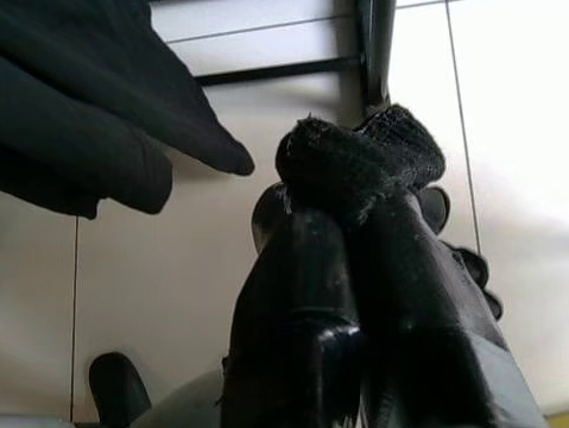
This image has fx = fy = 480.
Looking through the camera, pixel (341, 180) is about 7.3 cm away.
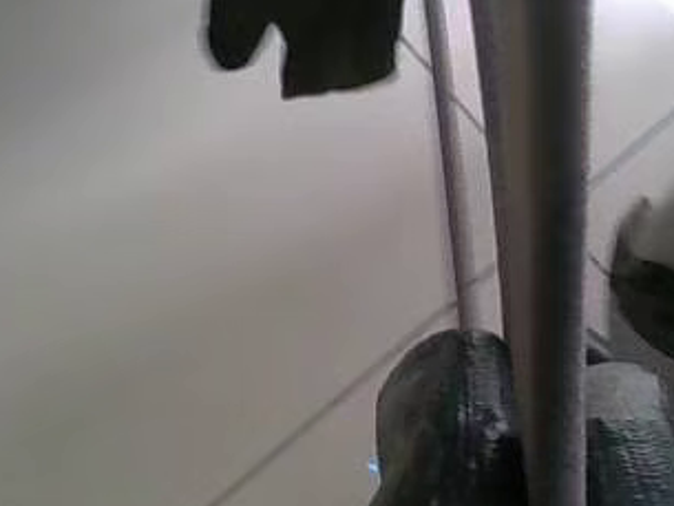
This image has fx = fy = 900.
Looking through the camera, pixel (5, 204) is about 86.2 cm away.
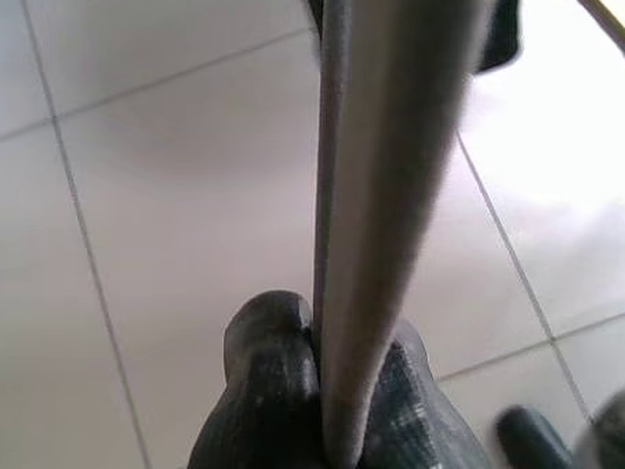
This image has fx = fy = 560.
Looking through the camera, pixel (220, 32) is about 88.0 cm away.
